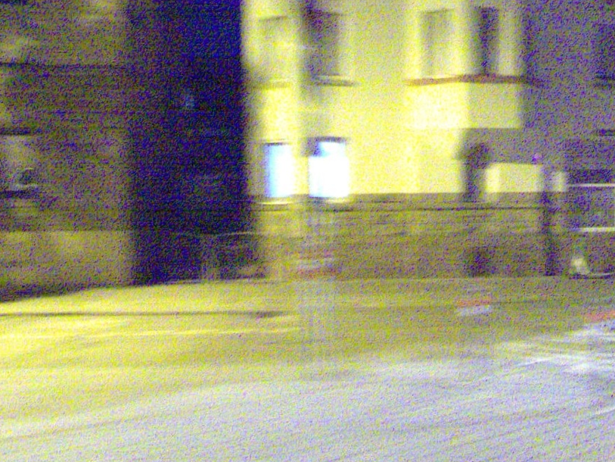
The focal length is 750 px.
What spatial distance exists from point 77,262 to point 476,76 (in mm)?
10716

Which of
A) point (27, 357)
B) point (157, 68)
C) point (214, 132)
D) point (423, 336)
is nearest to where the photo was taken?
point (27, 357)

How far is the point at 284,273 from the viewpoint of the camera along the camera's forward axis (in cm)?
1909

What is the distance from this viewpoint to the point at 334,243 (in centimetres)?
1902

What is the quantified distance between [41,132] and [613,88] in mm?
14869

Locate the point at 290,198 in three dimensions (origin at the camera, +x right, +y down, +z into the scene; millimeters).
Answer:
(-412, -803, 19136)

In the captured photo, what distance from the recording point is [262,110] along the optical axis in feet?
63.9

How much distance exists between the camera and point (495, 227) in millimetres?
19392

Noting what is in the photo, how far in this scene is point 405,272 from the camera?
19.3m

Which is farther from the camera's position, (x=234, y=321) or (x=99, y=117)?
(x=99, y=117)

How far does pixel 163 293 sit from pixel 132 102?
5687 millimetres

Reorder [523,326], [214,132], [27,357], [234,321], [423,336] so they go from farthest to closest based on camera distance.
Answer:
[214,132] > [234,321] > [523,326] > [423,336] > [27,357]

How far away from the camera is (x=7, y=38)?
19.0m

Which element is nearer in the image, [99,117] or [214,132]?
[99,117]

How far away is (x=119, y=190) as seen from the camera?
62.0 feet

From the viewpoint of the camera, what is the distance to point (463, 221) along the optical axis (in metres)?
19.3

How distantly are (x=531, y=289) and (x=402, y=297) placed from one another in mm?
3114

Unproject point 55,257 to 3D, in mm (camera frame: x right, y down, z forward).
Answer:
(-6123, 628, 18916)

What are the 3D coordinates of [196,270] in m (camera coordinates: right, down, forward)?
(-3.14, 1.07, 21.80)

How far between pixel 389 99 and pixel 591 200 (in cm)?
635

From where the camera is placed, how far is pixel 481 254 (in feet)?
63.6

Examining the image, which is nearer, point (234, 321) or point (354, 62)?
point (234, 321)

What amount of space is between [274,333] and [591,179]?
12.5 m
